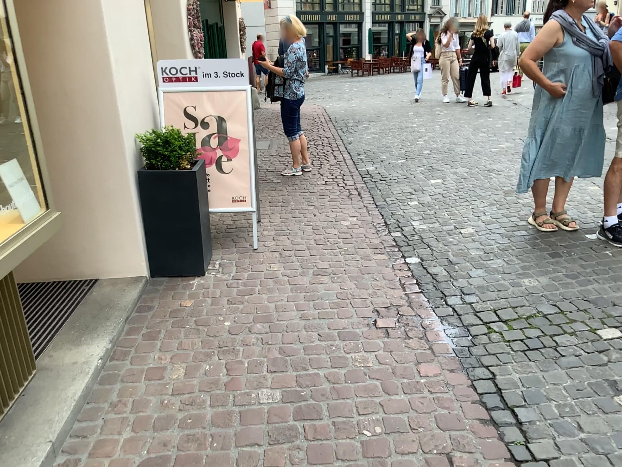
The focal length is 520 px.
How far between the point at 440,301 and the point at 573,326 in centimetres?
69

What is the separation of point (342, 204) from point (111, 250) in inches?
88.9

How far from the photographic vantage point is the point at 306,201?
4.91 m

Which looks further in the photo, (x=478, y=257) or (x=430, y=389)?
(x=478, y=257)

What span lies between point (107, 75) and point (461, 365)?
94.3 inches

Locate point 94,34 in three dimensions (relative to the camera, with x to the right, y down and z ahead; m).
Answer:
(-1.14, -1.08, 2.80)

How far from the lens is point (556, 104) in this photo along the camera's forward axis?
3453 mm

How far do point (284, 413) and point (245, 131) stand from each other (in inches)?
87.0

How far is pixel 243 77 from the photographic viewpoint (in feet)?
12.3

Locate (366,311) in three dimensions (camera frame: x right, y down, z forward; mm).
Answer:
(344, 435, 2908)

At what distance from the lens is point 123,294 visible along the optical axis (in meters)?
3.09

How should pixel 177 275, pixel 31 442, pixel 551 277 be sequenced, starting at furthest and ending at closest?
pixel 177 275
pixel 551 277
pixel 31 442

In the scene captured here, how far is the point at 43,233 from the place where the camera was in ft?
6.28

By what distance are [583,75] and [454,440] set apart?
2.56 meters

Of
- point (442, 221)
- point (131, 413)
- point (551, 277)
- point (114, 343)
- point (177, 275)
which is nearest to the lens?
point (131, 413)

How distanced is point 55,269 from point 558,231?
3.43 meters

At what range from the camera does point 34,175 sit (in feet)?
6.45

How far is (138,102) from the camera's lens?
3.31 metres

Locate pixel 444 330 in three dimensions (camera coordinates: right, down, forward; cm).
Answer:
(72, 50, 269)

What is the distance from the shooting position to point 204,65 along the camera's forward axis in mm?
3764

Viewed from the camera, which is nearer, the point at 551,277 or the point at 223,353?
the point at 223,353

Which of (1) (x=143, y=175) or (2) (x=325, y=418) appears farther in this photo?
(1) (x=143, y=175)

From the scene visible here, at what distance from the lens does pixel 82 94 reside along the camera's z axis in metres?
2.91
